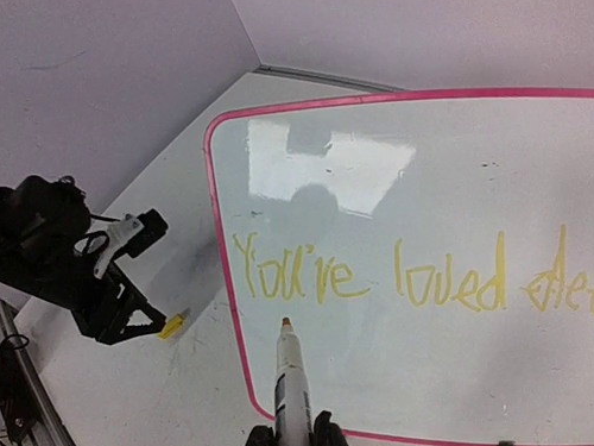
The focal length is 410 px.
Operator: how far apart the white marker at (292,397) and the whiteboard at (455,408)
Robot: Approx. 24.0cm
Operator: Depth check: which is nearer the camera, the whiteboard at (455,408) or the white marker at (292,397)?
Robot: The white marker
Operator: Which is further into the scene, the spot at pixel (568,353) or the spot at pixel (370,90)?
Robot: The spot at pixel (370,90)
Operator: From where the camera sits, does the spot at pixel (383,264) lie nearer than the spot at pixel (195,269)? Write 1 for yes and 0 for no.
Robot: 1
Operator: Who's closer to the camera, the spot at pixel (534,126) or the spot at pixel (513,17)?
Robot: The spot at pixel (534,126)
